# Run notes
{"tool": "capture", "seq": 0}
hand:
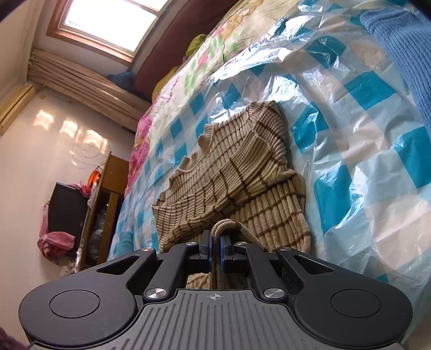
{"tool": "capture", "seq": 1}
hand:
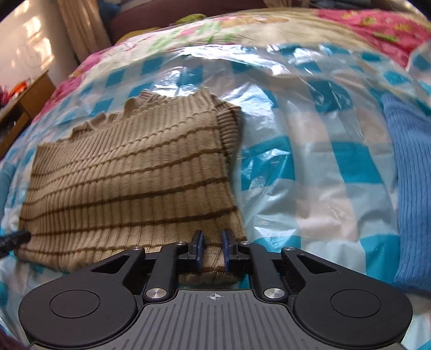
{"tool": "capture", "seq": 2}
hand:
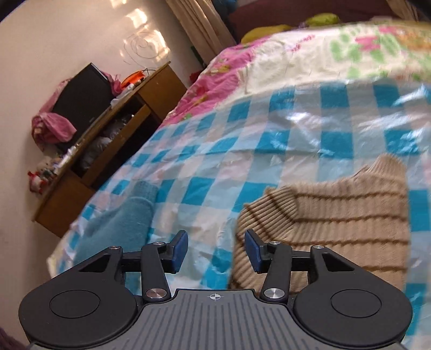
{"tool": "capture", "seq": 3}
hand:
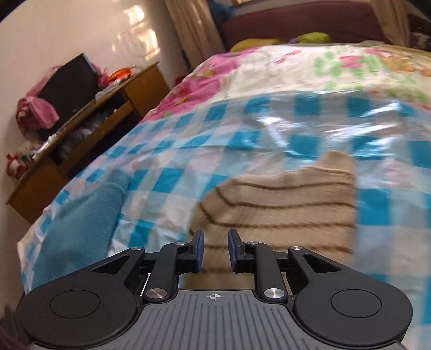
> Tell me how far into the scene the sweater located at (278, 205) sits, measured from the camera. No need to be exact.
approximately 22 cm
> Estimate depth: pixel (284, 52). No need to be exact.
approximately 73 cm
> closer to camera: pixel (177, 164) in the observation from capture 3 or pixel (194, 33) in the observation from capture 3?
pixel (177, 164) in the observation from capture 3
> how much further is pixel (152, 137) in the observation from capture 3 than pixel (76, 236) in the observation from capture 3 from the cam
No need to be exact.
approximately 26 cm
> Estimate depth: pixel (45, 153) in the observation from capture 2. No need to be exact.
approximately 106 cm
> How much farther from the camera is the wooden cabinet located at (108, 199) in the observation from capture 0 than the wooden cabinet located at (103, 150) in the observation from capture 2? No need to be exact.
50 cm
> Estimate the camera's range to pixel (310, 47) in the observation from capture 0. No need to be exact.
approximately 25 cm
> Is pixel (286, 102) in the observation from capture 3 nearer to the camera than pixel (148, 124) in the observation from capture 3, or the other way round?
pixel (286, 102) in the observation from capture 3
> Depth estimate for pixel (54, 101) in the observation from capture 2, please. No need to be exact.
approximately 99 cm
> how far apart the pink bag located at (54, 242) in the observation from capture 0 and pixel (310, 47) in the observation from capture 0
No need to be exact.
approximately 194 cm
